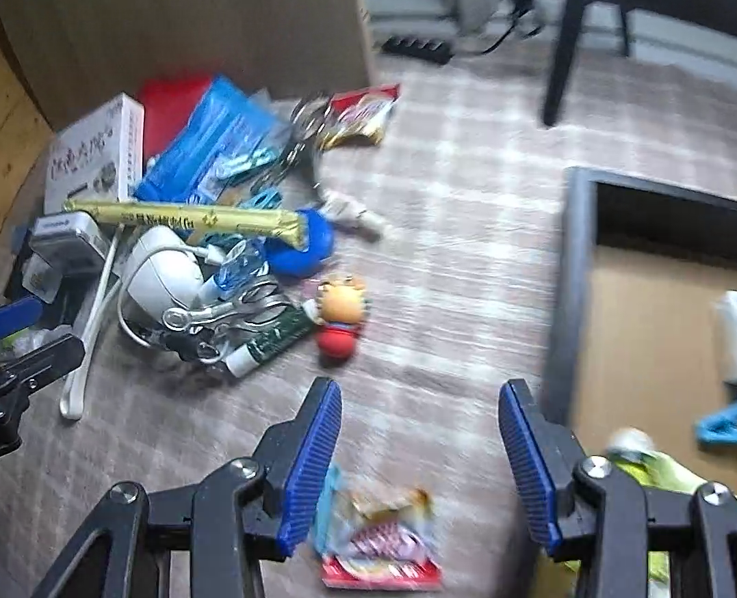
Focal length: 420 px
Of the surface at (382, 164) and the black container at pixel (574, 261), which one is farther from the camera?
surface at (382, 164)
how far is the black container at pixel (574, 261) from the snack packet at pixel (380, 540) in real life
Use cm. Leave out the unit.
18.3
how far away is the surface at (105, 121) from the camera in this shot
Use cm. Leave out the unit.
32.0
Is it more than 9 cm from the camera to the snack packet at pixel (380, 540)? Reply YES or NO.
YES
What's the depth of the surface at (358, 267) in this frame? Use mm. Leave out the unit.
283
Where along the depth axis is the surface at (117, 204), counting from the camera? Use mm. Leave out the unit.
295
